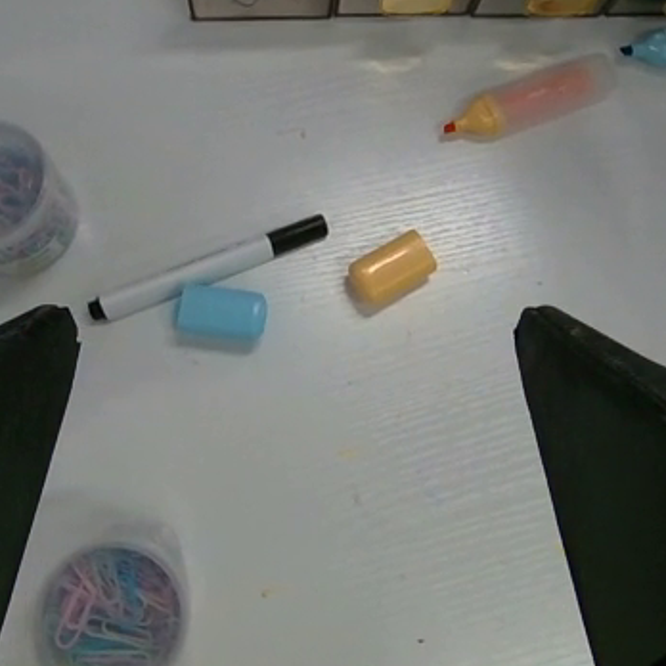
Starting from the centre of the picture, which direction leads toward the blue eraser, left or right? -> left
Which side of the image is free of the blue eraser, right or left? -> right
